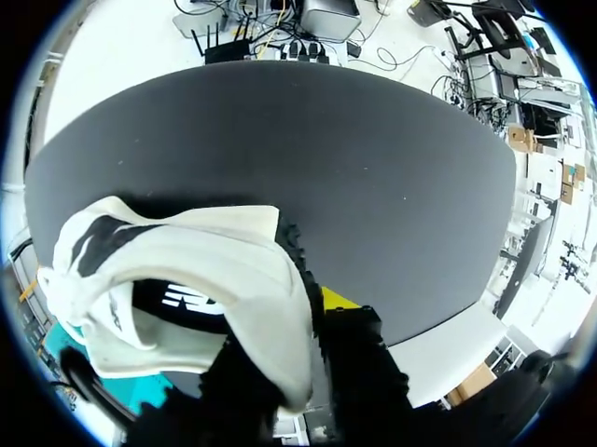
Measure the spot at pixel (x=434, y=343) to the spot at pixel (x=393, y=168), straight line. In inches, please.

about 13.7 inches

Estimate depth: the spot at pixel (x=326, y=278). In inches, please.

about 8.0 inches

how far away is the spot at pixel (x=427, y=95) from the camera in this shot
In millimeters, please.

about 163 millimeters

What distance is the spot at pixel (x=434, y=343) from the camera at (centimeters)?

about 26.1 centimeters

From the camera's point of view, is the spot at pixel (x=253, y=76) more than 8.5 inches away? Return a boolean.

false

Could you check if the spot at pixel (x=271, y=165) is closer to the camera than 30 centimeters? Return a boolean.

true

